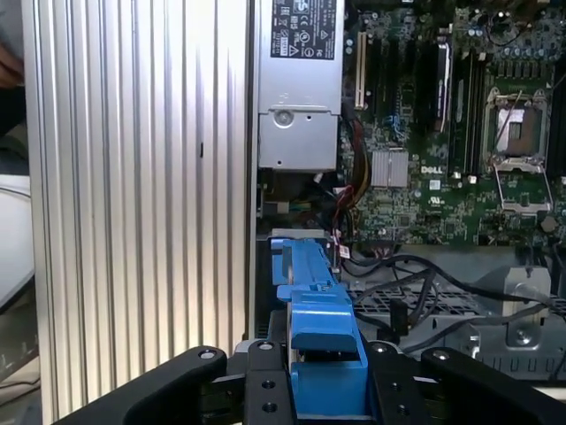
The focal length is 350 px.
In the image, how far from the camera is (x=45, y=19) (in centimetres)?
45.1

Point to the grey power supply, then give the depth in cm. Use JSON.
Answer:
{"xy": [296, 98], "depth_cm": 28.5}

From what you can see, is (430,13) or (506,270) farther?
(430,13)

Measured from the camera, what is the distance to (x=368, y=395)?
4.04 inches

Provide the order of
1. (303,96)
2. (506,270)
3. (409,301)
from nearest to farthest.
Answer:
(303,96)
(506,270)
(409,301)

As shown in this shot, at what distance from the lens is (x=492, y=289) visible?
1.258 feet

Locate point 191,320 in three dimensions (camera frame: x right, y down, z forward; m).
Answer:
(-0.126, 0.141, 0.482)

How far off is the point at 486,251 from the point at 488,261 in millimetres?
15

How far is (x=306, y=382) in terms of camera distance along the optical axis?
10.2 cm

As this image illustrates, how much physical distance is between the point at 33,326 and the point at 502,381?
606 mm

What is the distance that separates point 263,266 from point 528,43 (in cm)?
42.3

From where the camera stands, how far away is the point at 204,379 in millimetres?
101

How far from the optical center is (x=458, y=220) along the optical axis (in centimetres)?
44.6

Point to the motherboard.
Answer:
(442, 133)

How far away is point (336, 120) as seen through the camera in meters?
0.288

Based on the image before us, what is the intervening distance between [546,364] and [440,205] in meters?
0.204

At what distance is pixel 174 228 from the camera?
47.4 centimetres

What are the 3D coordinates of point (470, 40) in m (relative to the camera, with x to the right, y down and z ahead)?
(0.229, -0.216, 0.422)

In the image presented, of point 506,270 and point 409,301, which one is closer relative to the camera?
point 506,270
